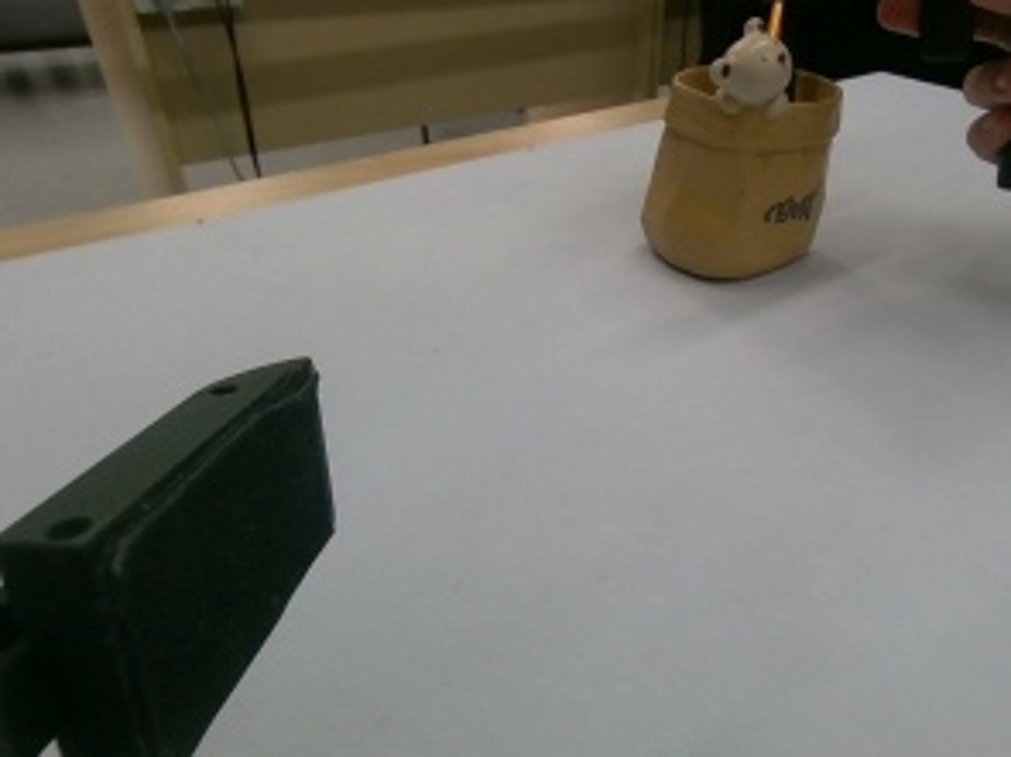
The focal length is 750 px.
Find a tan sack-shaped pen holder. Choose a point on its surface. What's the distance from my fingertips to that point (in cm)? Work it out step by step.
Where the fingertips would meet: pixel (683, 390), depth ≈ 11.2 cm
Tan sack-shaped pen holder: pixel (741, 169), depth ≈ 30.5 cm
Ahead = object depth - fingertip depth = 30.5 - 11.2 = 19.3 cm
Right of the fingertips ≈ 4.1 cm
Down from the fingertips ≈ -8.7 cm
Distance = √(ahead² + right² + down²) = √(19.3² + 4.1² + (-8.7)²) = 21.6 cm
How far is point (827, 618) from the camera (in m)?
0.19
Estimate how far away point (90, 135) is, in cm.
253.9
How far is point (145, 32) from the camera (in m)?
1.28
